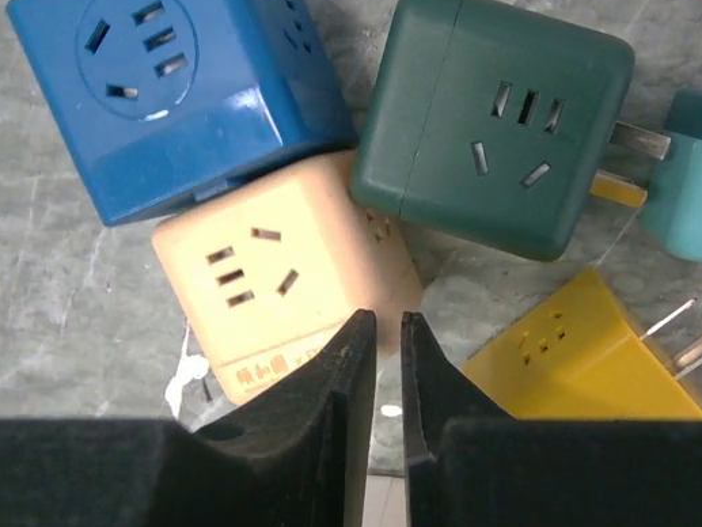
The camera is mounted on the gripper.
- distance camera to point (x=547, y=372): 6 inches
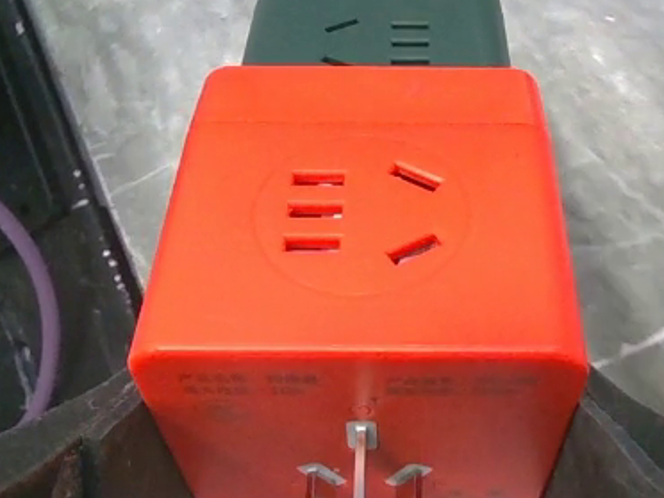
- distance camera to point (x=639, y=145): 10 inches
